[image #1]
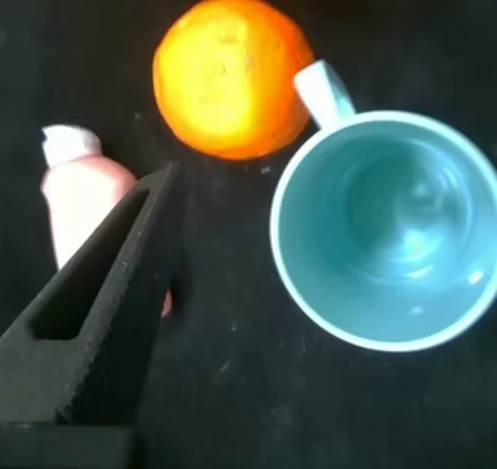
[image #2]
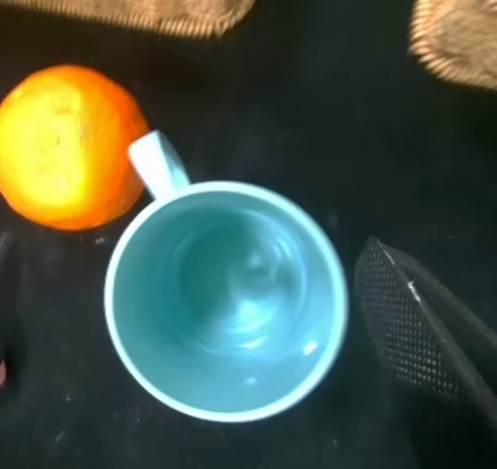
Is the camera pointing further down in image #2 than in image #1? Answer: no
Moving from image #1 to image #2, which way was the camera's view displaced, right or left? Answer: right
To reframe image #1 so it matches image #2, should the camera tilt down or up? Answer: up
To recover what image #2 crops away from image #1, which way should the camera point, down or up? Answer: down
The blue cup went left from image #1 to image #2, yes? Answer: yes
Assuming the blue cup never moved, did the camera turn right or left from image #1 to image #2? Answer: right
